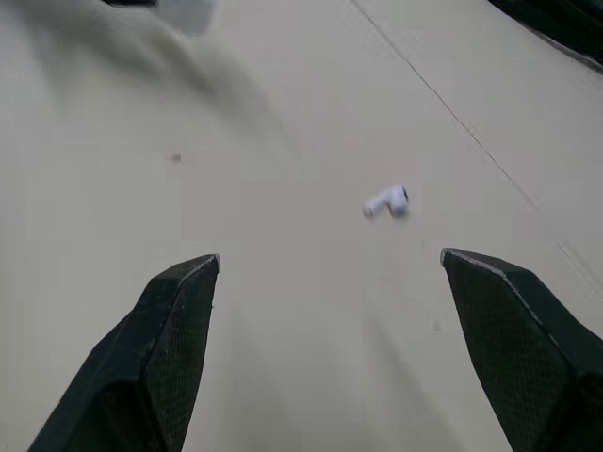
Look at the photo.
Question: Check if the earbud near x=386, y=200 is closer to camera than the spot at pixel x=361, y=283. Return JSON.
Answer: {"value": false}

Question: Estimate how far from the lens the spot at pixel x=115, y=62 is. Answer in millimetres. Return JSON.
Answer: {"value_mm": 243}

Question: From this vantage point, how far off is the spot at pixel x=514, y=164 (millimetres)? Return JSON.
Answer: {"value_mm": 291}

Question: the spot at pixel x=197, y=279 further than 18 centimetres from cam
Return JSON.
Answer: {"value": false}

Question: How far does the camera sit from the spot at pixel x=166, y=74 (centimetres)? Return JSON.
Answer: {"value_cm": 25.0}

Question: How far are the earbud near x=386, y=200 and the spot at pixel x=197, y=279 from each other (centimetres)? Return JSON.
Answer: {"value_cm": 17.2}

